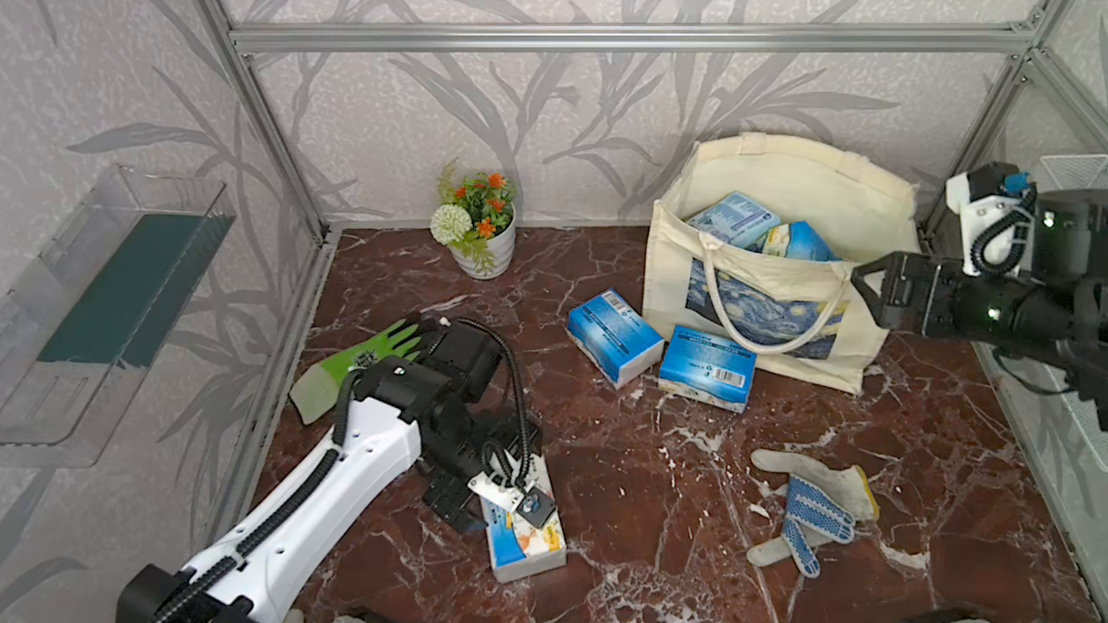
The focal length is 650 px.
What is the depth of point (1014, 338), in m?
0.477
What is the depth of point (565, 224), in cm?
124.1
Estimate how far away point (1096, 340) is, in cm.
41.2
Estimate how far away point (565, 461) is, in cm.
93.5
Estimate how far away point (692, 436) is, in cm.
95.7
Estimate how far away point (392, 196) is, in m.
1.216
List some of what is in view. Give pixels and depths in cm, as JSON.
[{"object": "blue barcode tissue pack", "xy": [605, 328], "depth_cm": 99.3}, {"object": "beige blue striped glove", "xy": [820, 504], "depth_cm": 86.0}, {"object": "blue tissue pack near bag", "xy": [714, 369], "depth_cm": 94.6}]
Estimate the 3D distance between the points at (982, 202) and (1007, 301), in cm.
8.7
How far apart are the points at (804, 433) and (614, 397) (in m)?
0.290
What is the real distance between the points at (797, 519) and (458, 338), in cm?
52.2
